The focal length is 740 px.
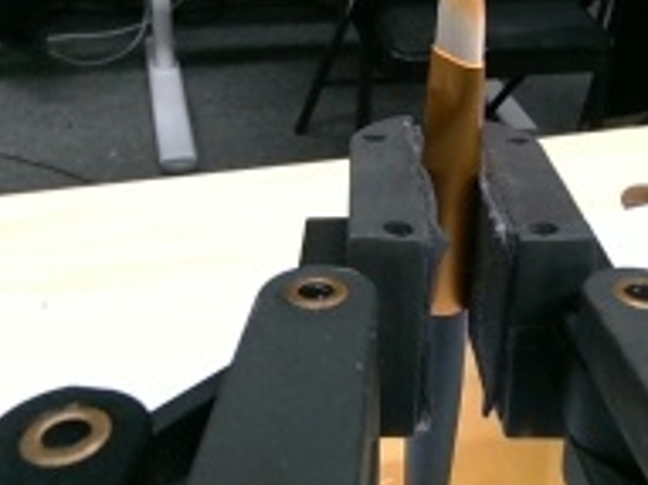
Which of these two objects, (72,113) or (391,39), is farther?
(72,113)

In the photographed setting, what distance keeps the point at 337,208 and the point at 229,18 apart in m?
1.653

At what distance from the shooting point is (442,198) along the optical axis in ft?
0.329

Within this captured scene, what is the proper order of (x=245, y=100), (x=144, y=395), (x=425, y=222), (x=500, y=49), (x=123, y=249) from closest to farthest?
(x=425, y=222)
(x=144, y=395)
(x=123, y=249)
(x=500, y=49)
(x=245, y=100)

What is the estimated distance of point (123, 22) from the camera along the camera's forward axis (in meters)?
1.871

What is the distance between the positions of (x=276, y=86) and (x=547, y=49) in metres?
0.792

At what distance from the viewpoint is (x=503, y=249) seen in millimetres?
83

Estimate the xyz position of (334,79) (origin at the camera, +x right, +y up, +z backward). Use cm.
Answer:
(2.7, 38.8, -173.2)

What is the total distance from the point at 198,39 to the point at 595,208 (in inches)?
61.81

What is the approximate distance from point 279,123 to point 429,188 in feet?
4.980

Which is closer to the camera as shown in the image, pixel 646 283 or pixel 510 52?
pixel 646 283

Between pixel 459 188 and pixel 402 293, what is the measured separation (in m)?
0.024

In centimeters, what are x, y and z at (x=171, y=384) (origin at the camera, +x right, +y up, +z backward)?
(-5.8, -5.5, -29.8)

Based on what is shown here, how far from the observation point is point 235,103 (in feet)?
5.365

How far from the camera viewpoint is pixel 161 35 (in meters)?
1.595

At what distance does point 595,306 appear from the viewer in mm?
71

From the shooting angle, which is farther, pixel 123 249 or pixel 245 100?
pixel 245 100

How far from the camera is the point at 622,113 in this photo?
138.1 centimetres

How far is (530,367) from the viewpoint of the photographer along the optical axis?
0.085m

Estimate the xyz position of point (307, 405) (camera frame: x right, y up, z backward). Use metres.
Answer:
(-0.001, -0.013, -0.061)

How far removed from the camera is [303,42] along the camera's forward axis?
187.6 centimetres

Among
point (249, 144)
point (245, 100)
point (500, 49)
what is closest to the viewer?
point (500, 49)

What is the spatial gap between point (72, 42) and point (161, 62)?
29.4cm
